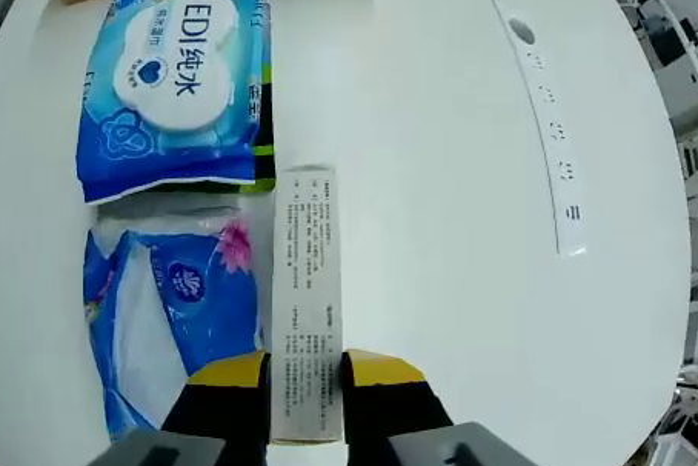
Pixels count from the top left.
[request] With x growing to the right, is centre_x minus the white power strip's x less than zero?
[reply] Yes.
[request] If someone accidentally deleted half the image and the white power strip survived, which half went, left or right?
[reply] Left.
